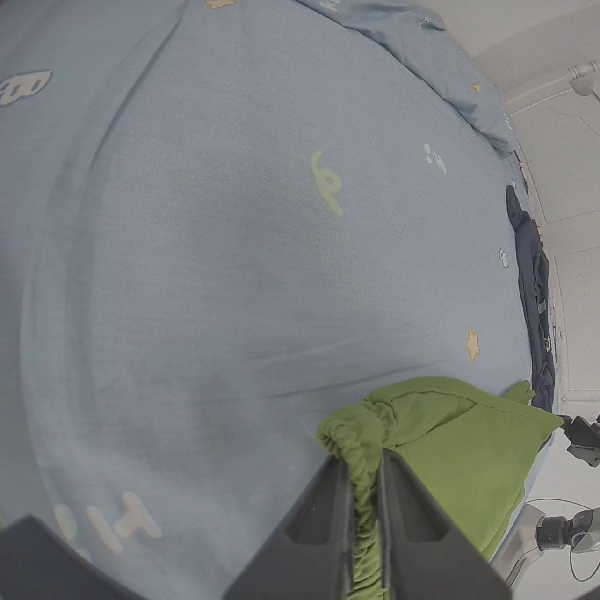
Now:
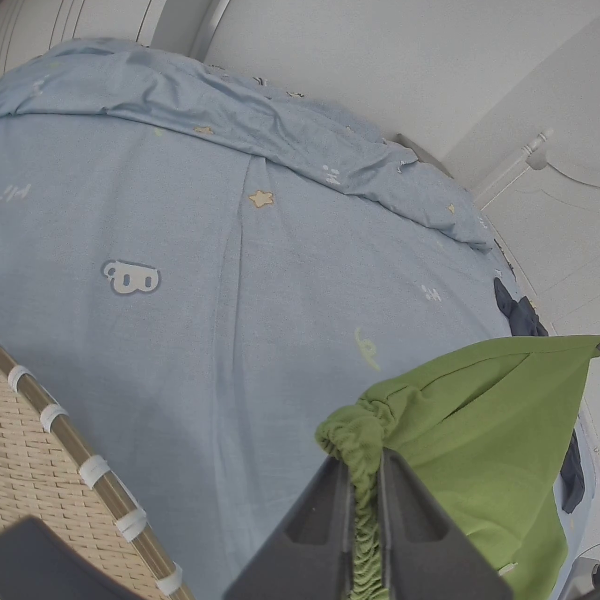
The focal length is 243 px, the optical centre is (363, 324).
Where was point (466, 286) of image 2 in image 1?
[477, 174]
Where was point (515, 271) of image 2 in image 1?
[529, 191]
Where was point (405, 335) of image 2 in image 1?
[390, 186]
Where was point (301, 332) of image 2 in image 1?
[221, 132]
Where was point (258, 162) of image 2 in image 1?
out of view
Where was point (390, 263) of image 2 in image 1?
[387, 104]
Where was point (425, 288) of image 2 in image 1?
[428, 149]
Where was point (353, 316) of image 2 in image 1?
[315, 136]
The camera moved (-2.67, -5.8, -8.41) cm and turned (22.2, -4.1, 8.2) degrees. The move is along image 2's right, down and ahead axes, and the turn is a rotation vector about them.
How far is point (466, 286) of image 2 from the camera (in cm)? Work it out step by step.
In image 1: (477, 174)
Lens distortion: too large to triangulate
Depth ≈ 53.1 cm
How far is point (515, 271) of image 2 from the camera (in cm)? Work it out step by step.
In image 1: (529, 191)
Lens distortion: too large to triangulate
Depth ≈ 97.1 cm
